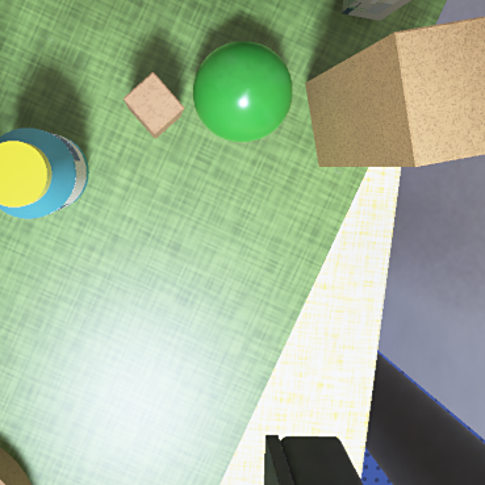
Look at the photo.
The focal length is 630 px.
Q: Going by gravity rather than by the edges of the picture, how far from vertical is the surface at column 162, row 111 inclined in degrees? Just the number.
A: 90
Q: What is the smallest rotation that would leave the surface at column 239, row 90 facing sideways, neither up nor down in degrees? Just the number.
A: 79
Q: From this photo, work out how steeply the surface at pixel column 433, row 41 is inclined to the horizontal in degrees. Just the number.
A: 0
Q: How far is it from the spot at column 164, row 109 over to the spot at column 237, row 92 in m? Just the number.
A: 0.04
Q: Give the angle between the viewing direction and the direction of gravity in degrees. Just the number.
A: 10
